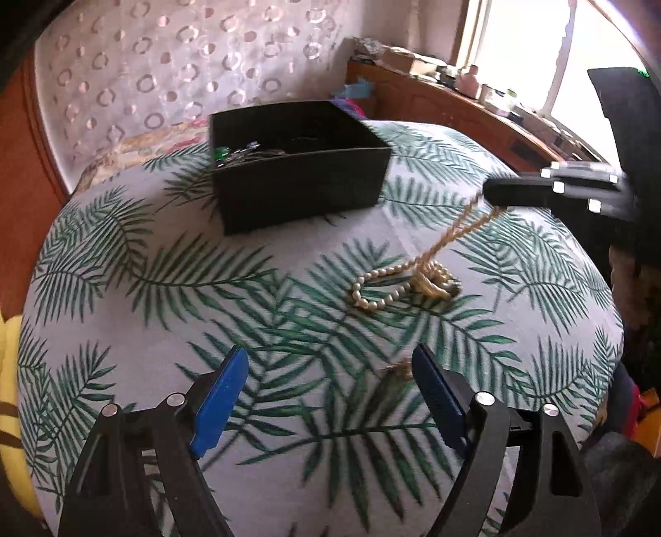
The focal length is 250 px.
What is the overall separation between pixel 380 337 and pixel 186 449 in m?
0.12

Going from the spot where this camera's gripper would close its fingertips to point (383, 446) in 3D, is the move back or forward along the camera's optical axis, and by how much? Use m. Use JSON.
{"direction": "back", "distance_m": 0.024}

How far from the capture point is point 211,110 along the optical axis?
145.4cm

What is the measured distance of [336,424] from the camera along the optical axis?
112 millimetres

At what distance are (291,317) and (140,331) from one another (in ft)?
0.33

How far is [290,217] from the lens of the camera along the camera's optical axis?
182 millimetres

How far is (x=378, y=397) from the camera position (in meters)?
0.12

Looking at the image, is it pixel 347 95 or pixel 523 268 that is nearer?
pixel 523 268

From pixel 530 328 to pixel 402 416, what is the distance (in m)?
0.13

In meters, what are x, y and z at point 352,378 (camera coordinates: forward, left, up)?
(0.127, -0.012, -0.051)

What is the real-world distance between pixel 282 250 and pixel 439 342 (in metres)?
0.12

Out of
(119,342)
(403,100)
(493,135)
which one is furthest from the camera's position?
(403,100)

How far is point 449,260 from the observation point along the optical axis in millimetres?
182

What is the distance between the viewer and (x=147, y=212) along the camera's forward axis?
0.598ft

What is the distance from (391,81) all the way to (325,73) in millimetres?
597

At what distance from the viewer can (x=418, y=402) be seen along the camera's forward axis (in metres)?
0.12

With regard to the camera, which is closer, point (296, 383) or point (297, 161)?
point (296, 383)

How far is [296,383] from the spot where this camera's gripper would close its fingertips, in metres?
0.03

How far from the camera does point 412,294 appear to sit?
161 mm

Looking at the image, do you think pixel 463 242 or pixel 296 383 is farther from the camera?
pixel 463 242

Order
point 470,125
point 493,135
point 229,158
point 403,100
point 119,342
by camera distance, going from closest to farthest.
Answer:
point 119,342
point 229,158
point 493,135
point 470,125
point 403,100

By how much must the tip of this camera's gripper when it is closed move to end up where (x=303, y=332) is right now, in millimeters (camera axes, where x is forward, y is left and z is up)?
(8, 15, 6)

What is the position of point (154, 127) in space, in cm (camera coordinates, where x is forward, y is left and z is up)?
(128.7, 131.1, 114.5)

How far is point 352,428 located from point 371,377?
0.03m

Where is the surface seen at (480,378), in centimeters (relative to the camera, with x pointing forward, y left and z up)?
(13.0, -9.3, -6.0)

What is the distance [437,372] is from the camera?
0.09 meters

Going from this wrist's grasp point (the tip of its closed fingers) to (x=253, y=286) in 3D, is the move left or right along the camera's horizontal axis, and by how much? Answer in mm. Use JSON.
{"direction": "left", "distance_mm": 47}
